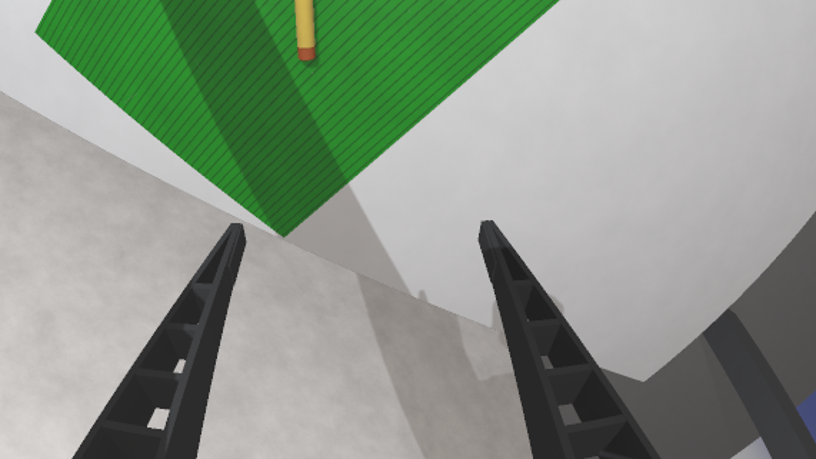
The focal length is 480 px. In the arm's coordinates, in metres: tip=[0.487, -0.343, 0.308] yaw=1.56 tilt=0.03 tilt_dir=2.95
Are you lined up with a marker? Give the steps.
Marker: pixel (303, 2)
Where the gripper would land: (358, 21)
Gap right in the picture: about -0.043 m
Gap up in the picture: about 0.021 m
Picture right, in the arm's axes = (cos(yaw), sin(yaw)) = (cos(1.56), sin(1.56)) = (0.011, 1.000)
Picture up, in the arm's axes = (-sin(yaw), cos(yaw)) = (-1.000, 0.011)
Move = gap right * picture right + gap up * picture up = -0.043 * (0.011, 1.000) + 0.021 * (-1.000, 0.011) = (-0.021, -0.043) m
Goal = tip + move = (0.487, -0.343) + (-0.021, -0.043) = (0.466, -0.386) m
Length of the move = sqrt((-0.021)^2 + (-0.043)^2) = 0.048 m
Lined up (within 0.02 m)? 0.048 >= 0.02, so no
